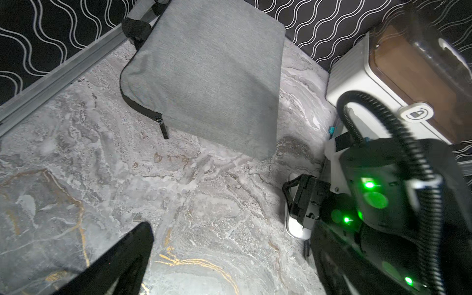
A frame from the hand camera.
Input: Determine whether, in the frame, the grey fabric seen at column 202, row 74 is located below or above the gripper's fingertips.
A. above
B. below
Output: A.
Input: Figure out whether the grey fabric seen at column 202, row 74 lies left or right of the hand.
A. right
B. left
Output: B.
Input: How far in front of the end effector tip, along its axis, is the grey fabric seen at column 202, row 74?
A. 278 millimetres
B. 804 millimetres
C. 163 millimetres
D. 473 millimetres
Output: A.
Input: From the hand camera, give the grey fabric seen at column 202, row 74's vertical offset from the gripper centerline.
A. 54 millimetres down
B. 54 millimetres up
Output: B.
